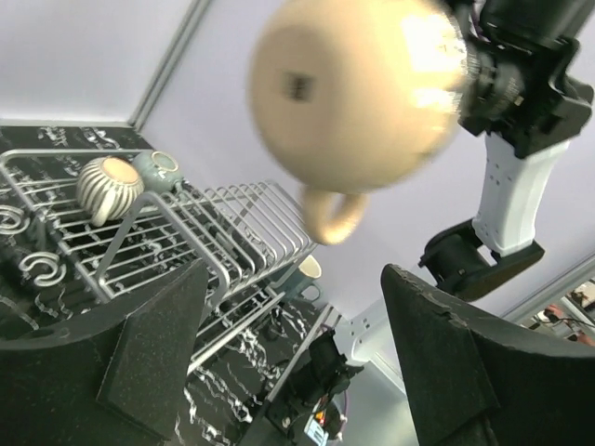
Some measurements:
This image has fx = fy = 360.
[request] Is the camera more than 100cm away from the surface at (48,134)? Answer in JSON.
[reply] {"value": false}
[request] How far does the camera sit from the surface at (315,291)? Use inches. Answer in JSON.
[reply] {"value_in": 37.8}
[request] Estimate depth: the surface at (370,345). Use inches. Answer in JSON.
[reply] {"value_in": 22.3}
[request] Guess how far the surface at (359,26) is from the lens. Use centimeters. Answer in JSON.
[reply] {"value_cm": 13.6}
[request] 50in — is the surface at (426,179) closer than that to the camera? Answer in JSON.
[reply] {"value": true}
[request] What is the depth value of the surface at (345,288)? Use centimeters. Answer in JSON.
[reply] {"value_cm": 93.6}
